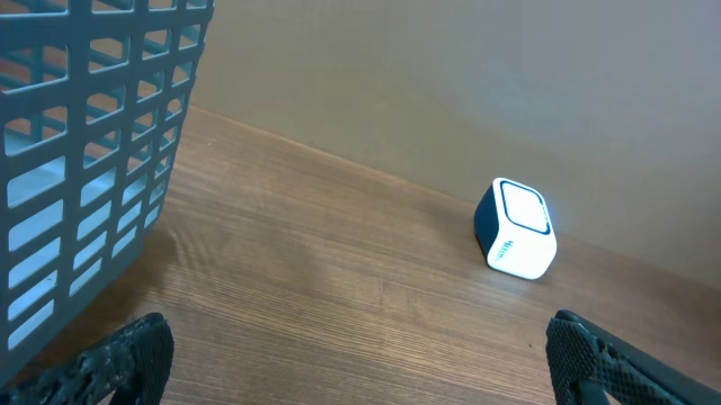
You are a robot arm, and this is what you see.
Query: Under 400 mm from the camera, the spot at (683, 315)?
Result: Nope.
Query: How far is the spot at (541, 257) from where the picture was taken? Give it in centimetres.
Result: 47.8 cm.
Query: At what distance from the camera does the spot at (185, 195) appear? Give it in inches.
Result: 15.6 in.
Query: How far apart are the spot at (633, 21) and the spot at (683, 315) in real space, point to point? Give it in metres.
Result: 0.459 m.
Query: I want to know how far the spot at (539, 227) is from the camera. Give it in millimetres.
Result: 488 mm.
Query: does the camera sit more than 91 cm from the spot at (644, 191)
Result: Nope.
